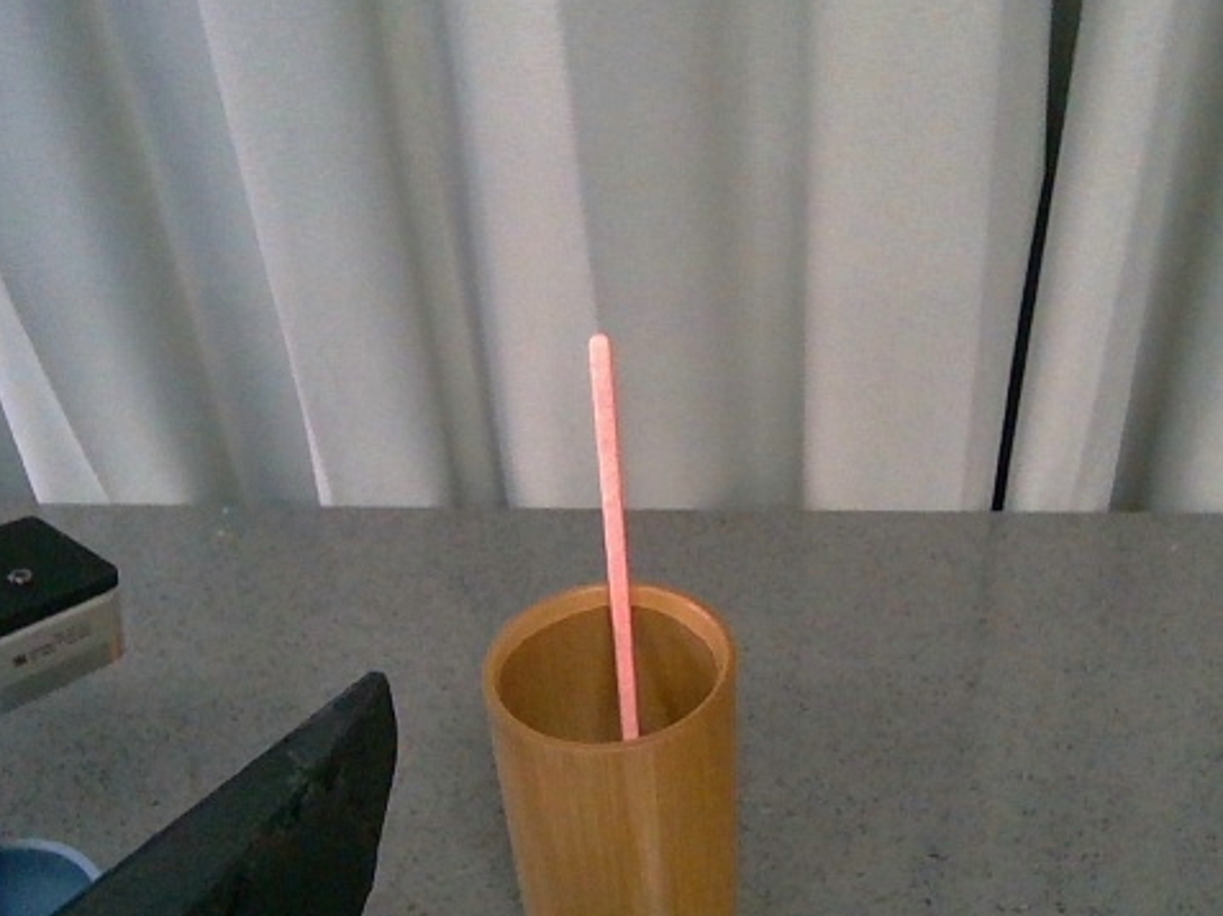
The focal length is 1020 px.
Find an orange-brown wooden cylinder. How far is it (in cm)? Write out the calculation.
Position in the image: (614, 835)
Edges: (503, 794), (734, 794)
Size in pixels = 734 − 503 = 231 px
True size ≈ 7.6 cm
Distance = focal length × true size ÷ size in pixels = 1020 × 7.6 ÷ 231 = 33.6 cm
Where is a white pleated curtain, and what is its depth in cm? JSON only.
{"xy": [790, 155], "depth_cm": 56.8}
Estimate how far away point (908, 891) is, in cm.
40.0
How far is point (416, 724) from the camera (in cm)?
48.8
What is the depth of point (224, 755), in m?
0.472
